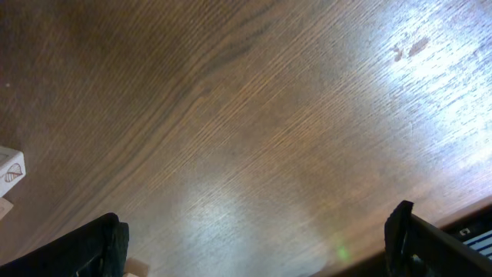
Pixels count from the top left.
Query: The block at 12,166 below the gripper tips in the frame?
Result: no
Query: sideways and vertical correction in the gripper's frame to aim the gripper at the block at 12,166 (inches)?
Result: 7.9 inches left and 1.6 inches down
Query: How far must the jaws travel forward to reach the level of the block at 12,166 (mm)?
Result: ~111 millimetres
